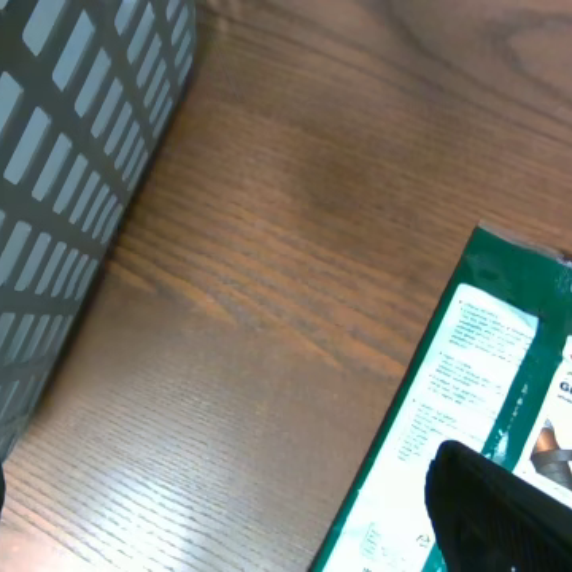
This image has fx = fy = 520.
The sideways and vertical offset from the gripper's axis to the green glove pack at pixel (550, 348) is 8.2 in right and 3.9 in down.
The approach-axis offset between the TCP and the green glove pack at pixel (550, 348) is 7.6 in.
